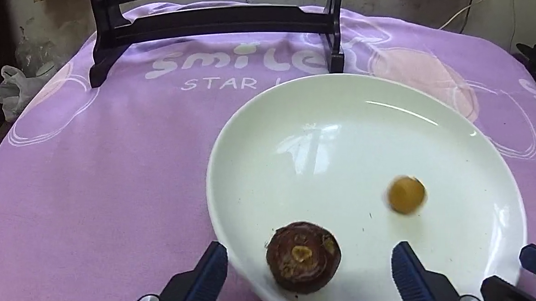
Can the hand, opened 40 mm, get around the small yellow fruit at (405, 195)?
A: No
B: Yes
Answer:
B
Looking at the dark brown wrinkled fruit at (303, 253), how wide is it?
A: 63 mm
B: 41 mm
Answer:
B
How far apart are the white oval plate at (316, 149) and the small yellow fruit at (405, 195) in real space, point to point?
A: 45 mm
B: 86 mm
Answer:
B
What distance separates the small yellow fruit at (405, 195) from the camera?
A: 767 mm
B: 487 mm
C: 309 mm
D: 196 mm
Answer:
D
